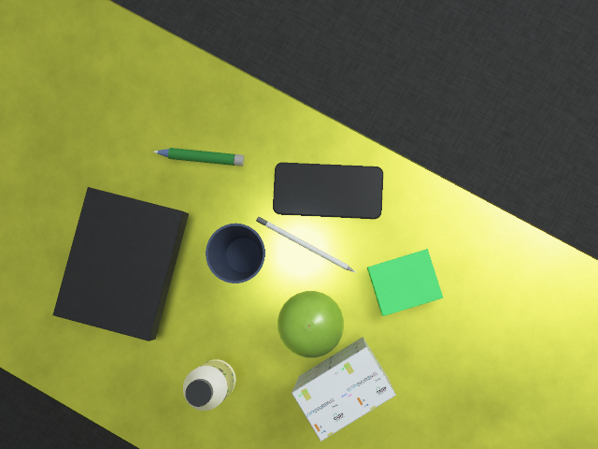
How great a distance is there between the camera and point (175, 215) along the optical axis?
39.59 inches

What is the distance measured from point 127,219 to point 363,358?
1.175 ft

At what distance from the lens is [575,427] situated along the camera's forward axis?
995 millimetres

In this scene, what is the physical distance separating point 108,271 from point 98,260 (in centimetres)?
2.0

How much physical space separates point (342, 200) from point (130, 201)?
0.272 m

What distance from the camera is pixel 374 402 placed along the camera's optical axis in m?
0.859

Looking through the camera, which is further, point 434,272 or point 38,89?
point 38,89

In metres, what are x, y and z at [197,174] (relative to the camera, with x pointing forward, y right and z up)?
(1.045, -0.134, 0.066)

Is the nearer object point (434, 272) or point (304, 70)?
point (434, 272)

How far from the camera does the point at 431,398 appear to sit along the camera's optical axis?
1008mm

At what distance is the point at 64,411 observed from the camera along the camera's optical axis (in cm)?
186.5

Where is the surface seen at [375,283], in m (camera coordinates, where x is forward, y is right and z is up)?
(0.986, 0.095, -0.074)

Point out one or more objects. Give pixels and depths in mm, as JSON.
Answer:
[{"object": "bottle", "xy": [208, 384], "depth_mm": 901}, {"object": "box", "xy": [342, 389], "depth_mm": 862}]

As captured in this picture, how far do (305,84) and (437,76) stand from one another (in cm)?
31.5

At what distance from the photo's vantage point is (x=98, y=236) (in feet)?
3.311

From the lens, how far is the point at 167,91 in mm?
1055

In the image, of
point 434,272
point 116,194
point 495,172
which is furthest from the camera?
point 495,172

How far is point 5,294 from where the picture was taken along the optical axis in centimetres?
104.8
